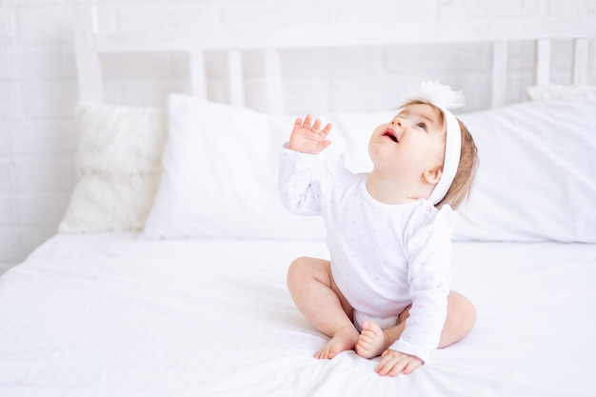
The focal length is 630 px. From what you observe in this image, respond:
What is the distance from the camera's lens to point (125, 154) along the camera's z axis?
1.54m

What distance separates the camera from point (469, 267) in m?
1.26

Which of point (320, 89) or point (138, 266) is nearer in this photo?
point (138, 266)

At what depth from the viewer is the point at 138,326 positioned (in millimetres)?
1045

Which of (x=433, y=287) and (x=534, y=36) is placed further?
(x=534, y=36)

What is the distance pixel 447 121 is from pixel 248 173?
0.63m

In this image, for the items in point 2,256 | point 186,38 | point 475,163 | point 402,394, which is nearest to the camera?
point 402,394

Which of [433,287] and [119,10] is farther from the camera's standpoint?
[119,10]

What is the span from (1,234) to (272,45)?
1049 millimetres

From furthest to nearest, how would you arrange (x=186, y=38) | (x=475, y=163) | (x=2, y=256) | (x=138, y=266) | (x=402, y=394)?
(x=2, y=256), (x=186, y=38), (x=138, y=266), (x=475, y=163), (x=402, y=394)

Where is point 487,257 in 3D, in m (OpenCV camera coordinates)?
(0.39, 0.12, 1.31)

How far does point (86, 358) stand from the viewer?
934 mm

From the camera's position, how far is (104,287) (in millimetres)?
1212

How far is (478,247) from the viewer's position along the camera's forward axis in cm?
137

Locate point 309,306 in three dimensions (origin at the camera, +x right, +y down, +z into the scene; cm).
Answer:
(2, 17, 103)

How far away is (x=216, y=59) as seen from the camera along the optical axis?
1764mm

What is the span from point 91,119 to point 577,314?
1191mm

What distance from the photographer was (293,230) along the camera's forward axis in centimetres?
145

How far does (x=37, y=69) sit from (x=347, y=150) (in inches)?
38.7

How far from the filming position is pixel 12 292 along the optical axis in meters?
1.19

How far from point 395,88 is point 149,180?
695mm

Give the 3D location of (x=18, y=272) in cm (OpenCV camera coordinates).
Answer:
(-57, 15, 129)

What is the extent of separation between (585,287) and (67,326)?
0.90 meters
